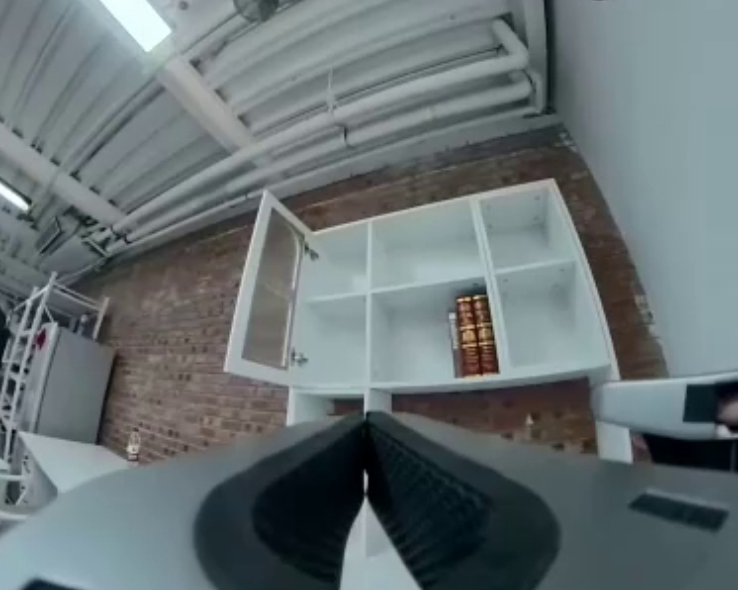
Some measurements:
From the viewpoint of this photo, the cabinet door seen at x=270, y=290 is 0.98 metres away.
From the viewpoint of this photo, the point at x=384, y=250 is 1.28 metres away.
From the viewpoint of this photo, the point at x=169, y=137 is 1.84 metres away.
